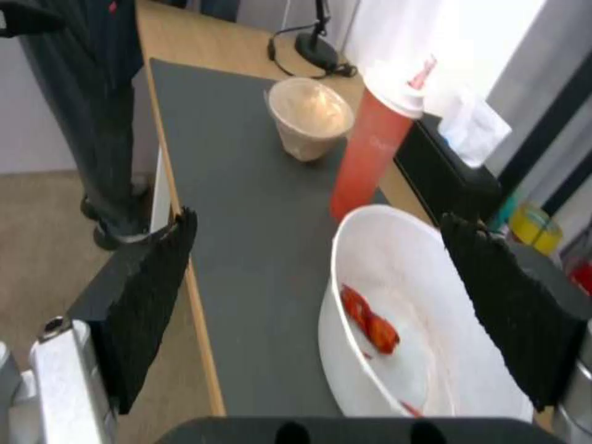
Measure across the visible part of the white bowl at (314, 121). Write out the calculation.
Actual size ≈ 14.9 cm
Edge pixels: (297, 78), (326, 152)
Apparent size = √((326 - 297)² + (152 - 78)²) = 79 px
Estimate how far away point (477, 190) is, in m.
0.595
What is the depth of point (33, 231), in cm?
111.5
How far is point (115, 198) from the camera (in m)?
1.113
